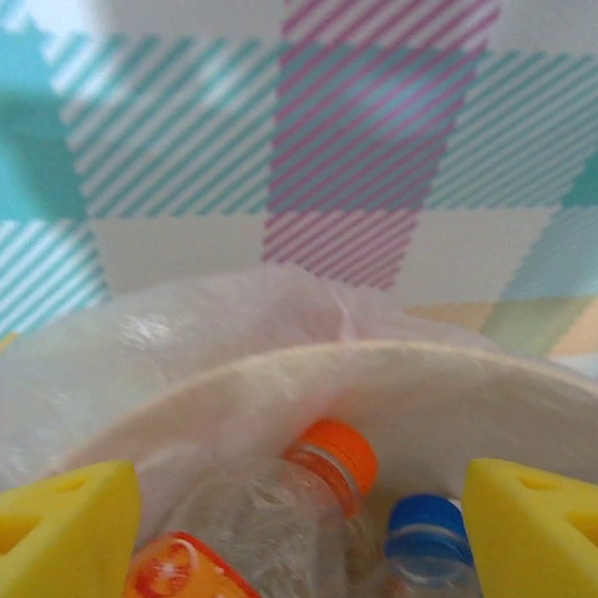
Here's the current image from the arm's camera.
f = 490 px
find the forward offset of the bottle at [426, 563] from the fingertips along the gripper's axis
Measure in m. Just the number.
0.041
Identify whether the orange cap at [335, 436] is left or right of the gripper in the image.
right
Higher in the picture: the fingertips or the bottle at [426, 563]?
The fingertips.
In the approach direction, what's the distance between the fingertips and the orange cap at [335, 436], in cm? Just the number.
6.6
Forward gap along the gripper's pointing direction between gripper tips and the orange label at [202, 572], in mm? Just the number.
8
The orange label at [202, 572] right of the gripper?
No.
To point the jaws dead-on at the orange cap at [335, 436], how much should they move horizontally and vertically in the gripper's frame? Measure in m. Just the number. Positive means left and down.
-0.013, 0.046
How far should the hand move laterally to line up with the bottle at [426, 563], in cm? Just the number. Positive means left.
-4.4
